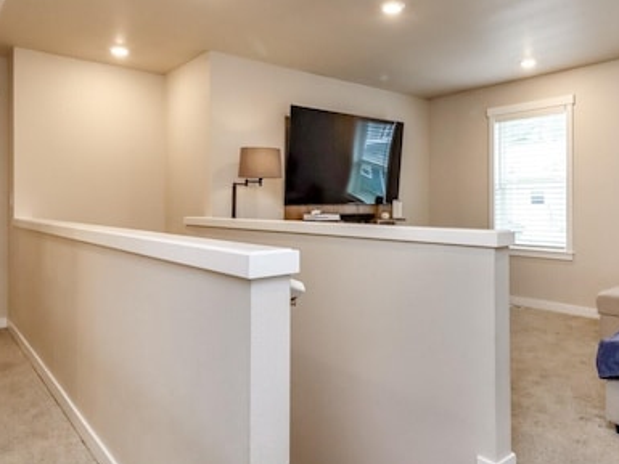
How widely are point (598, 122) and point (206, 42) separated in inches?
137

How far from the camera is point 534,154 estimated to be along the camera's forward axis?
15.8 ft

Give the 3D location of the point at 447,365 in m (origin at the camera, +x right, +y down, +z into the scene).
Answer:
(0.61, 0.58, 2.14)

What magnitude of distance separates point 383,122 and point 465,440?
12.6 feet

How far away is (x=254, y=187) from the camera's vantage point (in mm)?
4483

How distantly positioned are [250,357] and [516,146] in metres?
4.52

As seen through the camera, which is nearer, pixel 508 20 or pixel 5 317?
pixel 508 20

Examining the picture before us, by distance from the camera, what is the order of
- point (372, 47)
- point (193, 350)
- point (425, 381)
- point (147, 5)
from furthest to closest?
point (372, 47)
point (147, 5)
point (425, 381)
point (193, 350)

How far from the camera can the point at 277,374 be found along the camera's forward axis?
4.29 feet

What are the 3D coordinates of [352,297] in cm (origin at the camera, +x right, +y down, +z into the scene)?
(24, 35, 268)

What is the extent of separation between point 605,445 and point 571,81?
137 inches

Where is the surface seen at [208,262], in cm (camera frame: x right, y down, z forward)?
(-26, 8, 138)

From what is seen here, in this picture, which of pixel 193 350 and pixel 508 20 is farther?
pixel 508 20

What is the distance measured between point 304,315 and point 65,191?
2.65m

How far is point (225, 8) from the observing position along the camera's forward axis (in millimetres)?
3266

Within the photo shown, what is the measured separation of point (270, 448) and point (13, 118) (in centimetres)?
404

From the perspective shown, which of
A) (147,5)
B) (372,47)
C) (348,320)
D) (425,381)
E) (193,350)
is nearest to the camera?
(193,350)

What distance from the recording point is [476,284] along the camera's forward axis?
197 centimetres

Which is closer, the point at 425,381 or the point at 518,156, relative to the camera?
the point at 425,381

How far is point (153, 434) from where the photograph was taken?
179 cm

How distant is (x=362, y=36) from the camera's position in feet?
12.2

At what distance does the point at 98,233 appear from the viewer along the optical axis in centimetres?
222

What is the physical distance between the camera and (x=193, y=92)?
4445mm
